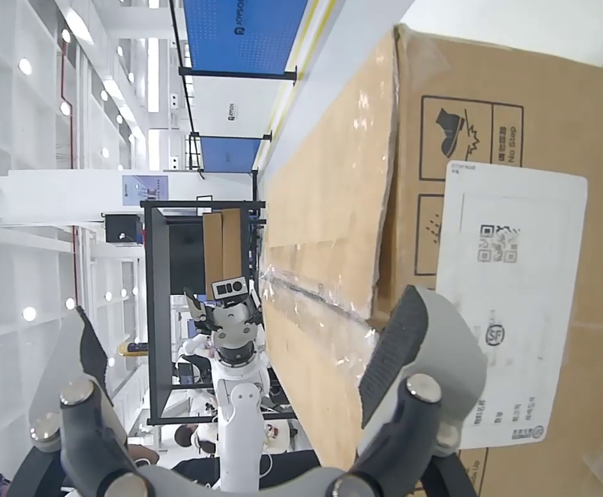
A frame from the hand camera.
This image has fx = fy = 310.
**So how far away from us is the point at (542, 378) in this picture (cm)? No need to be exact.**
I'd estimate 17 cm.

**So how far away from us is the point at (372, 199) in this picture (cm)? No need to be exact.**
I'd estimate 15 cm.

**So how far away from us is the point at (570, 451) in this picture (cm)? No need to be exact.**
I'd estimate 18 cm.

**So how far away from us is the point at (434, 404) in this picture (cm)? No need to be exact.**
I'd estimate 7 cm.

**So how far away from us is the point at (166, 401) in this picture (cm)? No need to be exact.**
I'd estimate 96 cm.

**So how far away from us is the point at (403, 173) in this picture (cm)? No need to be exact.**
I'd estimate 14 cm.

